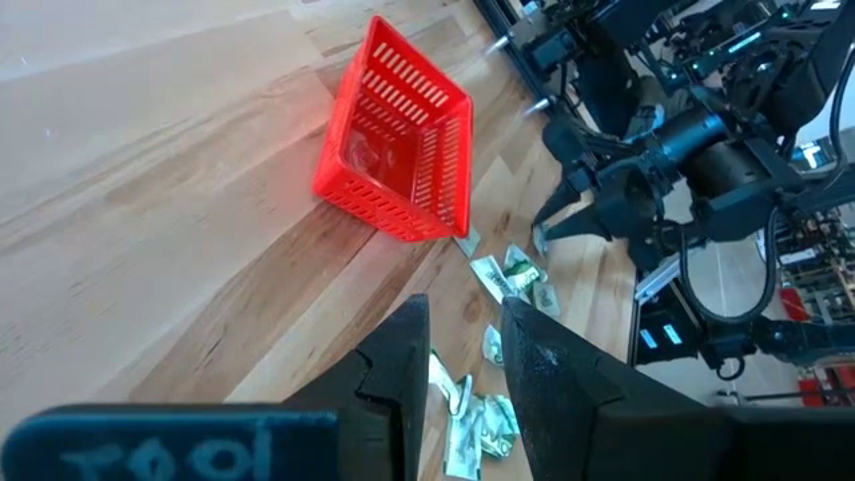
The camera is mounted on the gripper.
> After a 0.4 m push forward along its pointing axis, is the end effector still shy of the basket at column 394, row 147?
Nope
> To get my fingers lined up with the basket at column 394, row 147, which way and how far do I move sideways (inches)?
1.7 in left, roughly.
